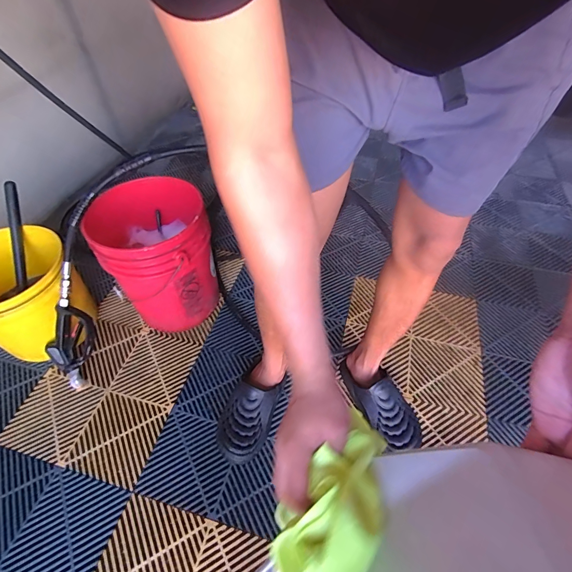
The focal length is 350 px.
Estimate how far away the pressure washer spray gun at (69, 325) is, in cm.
92.9
